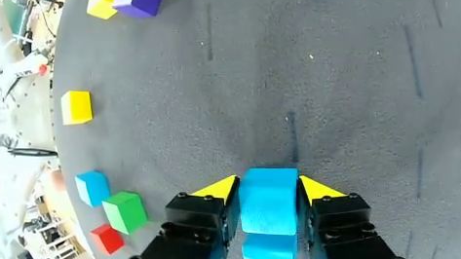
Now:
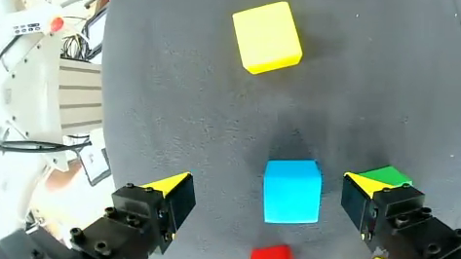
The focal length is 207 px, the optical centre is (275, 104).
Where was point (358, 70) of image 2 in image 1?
[111, 125]
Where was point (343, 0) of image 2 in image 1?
[107, 74]
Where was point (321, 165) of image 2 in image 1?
[108, 180]
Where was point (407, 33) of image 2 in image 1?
[136, 91]
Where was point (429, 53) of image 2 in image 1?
[151, 106]
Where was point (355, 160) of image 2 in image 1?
[119, 182]
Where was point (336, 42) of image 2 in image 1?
[104, 106]
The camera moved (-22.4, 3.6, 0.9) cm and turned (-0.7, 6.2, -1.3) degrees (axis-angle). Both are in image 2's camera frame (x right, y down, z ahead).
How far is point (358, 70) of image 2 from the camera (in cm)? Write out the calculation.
Match in image 1: (111, 125)
Lens distortion: too large to triangulate
Depth by eye: about 12.3 cm
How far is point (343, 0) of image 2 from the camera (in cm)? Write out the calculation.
Match in image 1: (107, 74)
Lens distortion: too large to triangulate
Depth by eye: about 12.2 cm
